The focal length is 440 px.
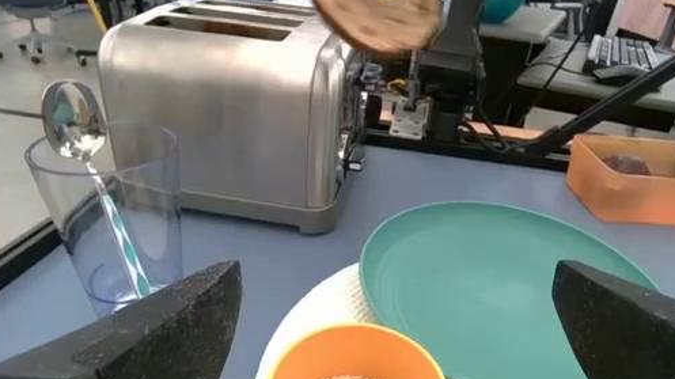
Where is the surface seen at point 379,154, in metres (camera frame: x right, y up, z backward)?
(0.064, 0.052, -0.662)

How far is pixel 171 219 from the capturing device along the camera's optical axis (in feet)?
1.024

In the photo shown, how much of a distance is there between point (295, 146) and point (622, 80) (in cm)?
74.0

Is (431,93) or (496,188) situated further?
(431,93)

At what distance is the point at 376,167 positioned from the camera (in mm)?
618

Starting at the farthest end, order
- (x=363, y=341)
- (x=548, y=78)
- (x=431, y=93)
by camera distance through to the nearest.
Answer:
(x=548, y=78)
(x=431, y=93)
(x=363, y=341)

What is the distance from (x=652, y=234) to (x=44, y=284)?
64.1 cm

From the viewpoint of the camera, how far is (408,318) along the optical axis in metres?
0.354

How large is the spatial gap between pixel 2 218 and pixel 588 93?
2.194 metres

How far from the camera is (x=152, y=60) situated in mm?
416

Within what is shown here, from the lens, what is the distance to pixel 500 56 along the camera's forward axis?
2.910 feet

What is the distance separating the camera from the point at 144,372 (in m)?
0.066

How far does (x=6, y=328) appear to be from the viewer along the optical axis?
1.116 ft

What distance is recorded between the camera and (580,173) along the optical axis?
1.863 feet

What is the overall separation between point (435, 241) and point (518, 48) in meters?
0.612

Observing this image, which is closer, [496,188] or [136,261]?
[136,261]

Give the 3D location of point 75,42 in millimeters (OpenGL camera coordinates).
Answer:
(-2290, 1280, -4005)

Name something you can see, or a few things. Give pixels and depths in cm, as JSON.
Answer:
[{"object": "spoon", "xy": [74, 116], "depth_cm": 28.7}]
